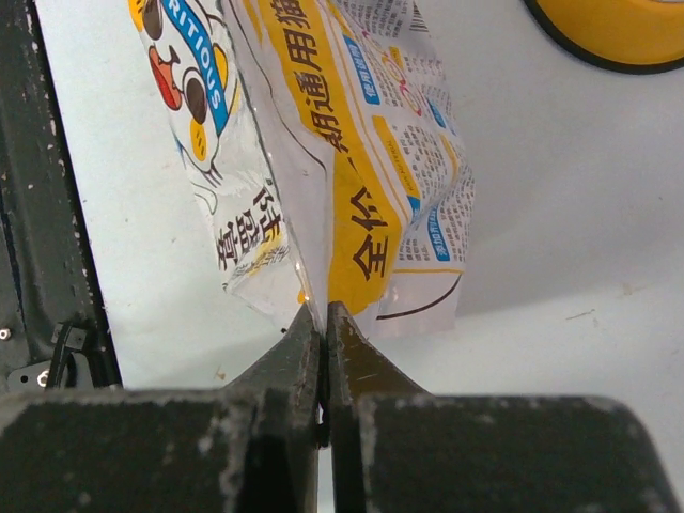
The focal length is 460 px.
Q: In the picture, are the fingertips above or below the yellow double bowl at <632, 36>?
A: below
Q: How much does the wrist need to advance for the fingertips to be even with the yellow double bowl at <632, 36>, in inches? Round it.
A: about 12 inches
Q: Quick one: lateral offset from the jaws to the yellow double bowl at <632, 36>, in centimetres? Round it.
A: 26 centimetres right
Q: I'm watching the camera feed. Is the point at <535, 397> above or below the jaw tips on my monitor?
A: below
